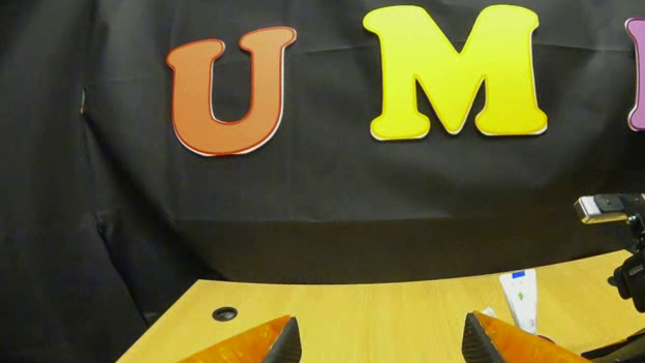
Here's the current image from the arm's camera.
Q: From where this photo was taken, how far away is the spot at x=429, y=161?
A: 60.7 centimetres
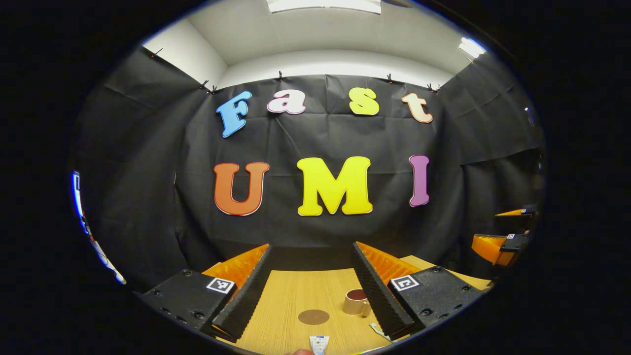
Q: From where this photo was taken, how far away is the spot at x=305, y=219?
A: 67.6 centimetres
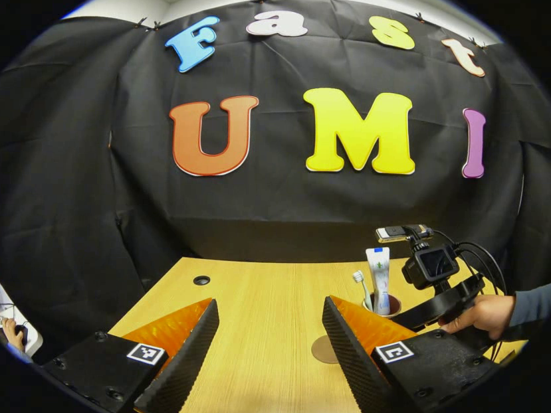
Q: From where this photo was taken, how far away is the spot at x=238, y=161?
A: 61.5 centimetres
